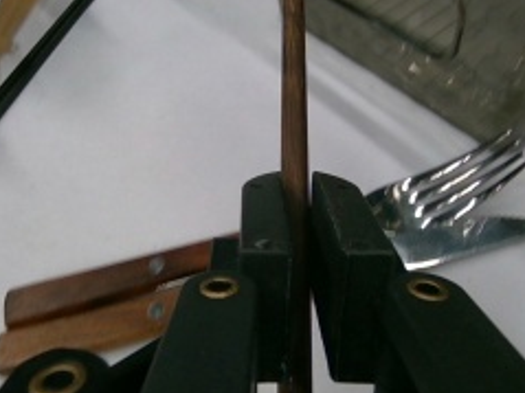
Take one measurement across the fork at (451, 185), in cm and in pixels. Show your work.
Physical span ≈ 2.2 cm
Edge pixels: (442, 164), (465, 214)
Apparent span = √((465 - 442)² + (214 - 164)²) = 55 px
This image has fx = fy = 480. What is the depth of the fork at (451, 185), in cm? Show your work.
Distance from the camera = focal length × physical span / apparent span = 480 × 2.2 / 55 = 19.2 cm
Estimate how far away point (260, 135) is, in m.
0.220
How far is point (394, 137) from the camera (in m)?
0.207
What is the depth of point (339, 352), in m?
0.075
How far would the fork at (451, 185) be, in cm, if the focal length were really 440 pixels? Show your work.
Distance from the camera = focal length × physical span / apparent span = 440 × 2.2 / 55 = 17.6 cm
